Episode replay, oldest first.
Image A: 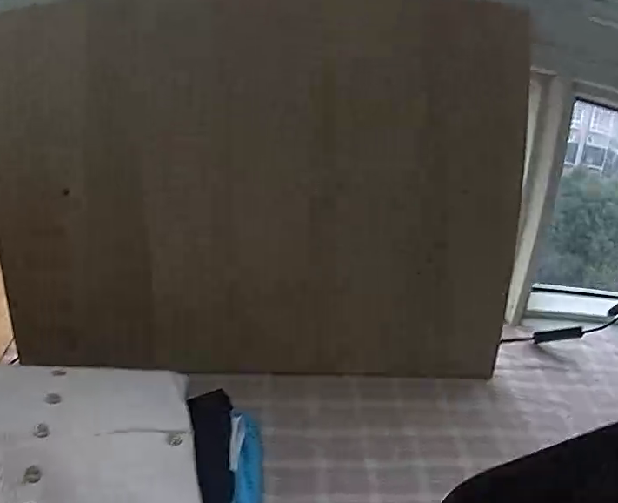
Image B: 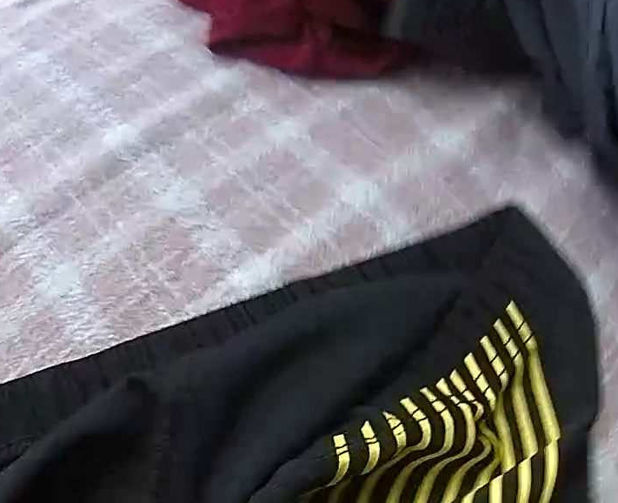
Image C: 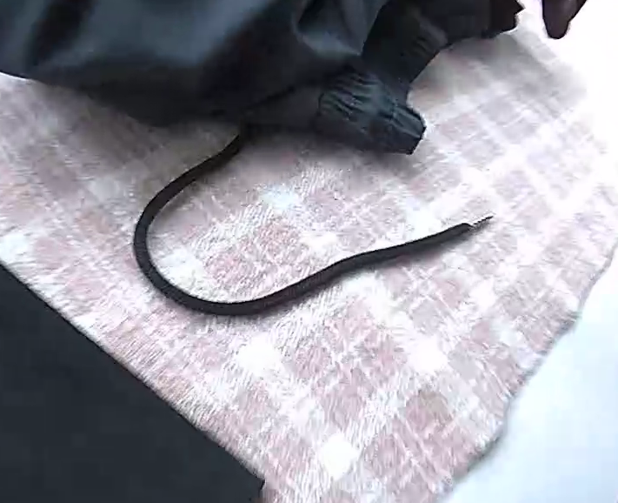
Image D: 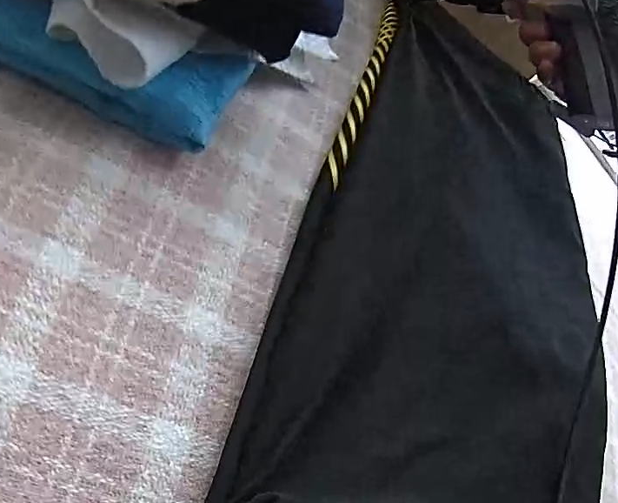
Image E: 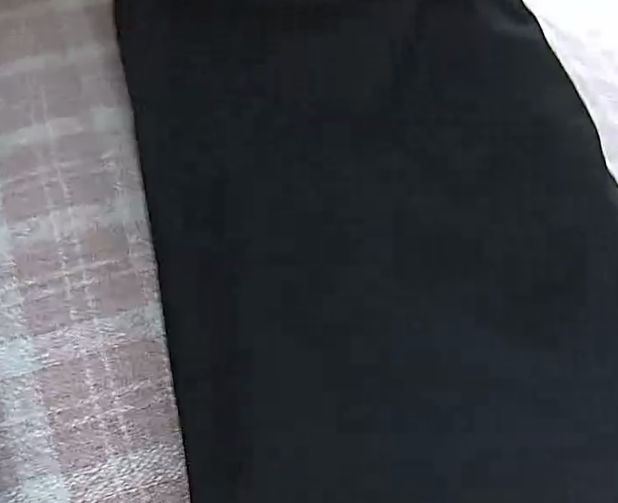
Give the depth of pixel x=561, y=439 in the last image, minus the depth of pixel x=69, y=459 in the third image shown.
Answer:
0.9 in
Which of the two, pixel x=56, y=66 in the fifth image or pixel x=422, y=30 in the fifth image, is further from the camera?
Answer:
pixel x=422, y=30 in the fifth image
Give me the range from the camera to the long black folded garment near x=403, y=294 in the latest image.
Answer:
around 6.7 in
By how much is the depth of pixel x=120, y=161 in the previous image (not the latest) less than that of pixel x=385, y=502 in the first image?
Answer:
8.6 in
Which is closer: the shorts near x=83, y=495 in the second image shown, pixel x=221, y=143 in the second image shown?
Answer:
the shorts near x=83, y=495 in the second image shown
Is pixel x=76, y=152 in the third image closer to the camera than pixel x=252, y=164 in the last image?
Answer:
nope
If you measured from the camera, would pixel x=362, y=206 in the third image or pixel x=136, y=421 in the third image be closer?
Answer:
pixel x=136, y=421 in the third image
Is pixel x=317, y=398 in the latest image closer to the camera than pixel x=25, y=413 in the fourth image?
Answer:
nope
